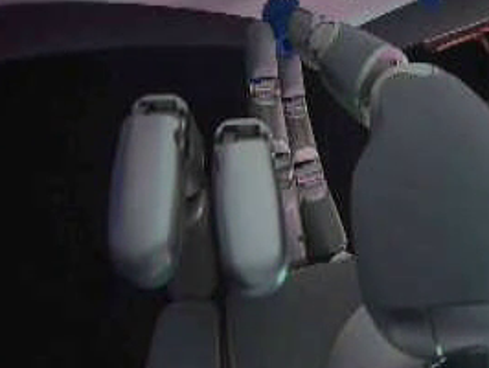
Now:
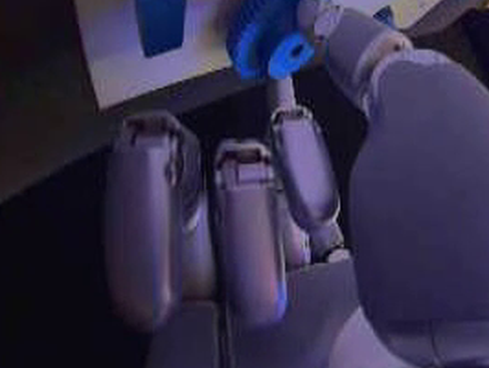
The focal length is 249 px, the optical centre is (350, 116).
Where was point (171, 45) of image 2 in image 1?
moved
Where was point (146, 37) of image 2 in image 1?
moved
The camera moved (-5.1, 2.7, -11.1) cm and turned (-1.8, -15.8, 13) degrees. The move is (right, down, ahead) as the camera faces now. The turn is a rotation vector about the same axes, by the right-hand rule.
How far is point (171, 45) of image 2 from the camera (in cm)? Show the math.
In image 1: it moved, so can't triangulate
Depth by eye ≈ 5.9 cm
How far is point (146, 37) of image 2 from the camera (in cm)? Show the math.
In image 1: it moved, so can't triangulate
Depth by eye ≈ 5.0 cm
